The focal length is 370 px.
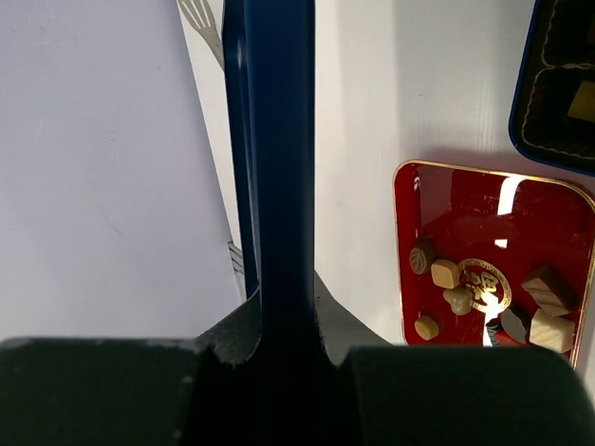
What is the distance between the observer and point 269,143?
0.069m

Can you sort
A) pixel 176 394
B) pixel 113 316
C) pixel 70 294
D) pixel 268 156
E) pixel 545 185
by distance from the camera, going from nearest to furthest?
1. pixel 176 394
2. pixel 268 156
3. pixel 545 185
4. pixel 70 294
5. pixel 113 316

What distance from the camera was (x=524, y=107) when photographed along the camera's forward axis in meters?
0.205

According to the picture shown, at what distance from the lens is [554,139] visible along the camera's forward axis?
210mm

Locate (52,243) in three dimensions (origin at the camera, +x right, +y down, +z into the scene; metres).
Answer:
(-0.436, 0.036, 0.659)

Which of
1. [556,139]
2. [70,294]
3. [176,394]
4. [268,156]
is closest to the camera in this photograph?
[176,394]

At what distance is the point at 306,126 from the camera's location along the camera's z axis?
0.227 ft

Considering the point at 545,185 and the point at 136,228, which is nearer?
the point at 545,185

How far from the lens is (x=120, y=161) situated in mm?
685

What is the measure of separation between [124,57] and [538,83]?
0.646 m

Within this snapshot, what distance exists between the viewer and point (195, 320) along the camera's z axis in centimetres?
90.2

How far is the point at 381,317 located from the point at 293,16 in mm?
468

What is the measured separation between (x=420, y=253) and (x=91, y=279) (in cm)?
63.6

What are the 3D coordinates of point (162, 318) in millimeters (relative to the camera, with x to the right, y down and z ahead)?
(-307, 217, 845)

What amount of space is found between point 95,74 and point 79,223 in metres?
0.263

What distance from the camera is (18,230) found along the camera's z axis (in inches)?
24.45

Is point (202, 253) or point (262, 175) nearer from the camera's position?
point (262, 175)

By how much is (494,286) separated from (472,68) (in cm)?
18.3

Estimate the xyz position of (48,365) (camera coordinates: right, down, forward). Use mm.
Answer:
(-22, 12, 32)

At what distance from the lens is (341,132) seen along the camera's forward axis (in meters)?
0.416

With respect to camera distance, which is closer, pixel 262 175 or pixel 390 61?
pixel 262 175

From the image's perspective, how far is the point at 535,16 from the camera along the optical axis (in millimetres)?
182

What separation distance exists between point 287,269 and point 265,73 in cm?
3.8
